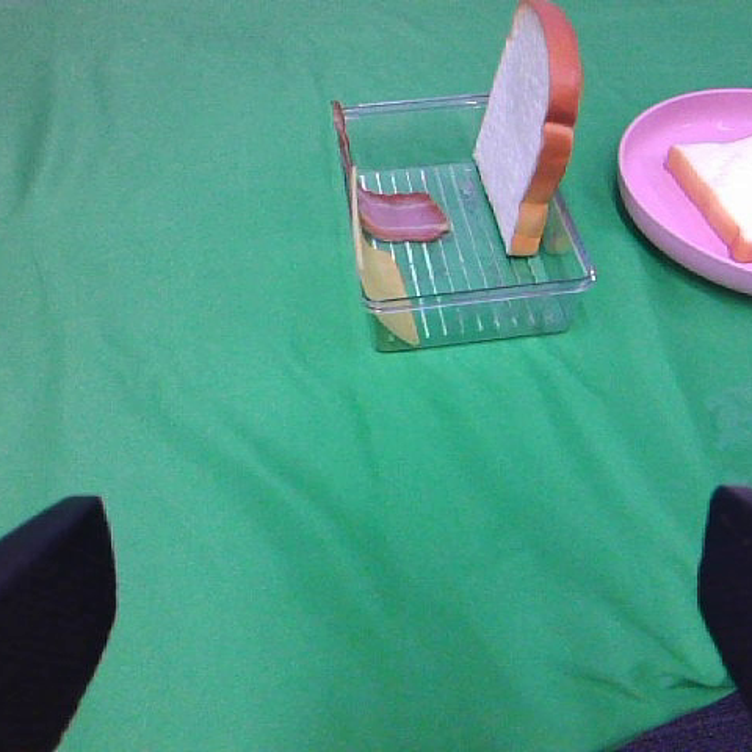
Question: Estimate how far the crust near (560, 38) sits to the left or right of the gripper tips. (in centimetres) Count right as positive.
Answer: 9.1

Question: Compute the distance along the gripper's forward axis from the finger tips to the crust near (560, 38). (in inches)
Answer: 14.3

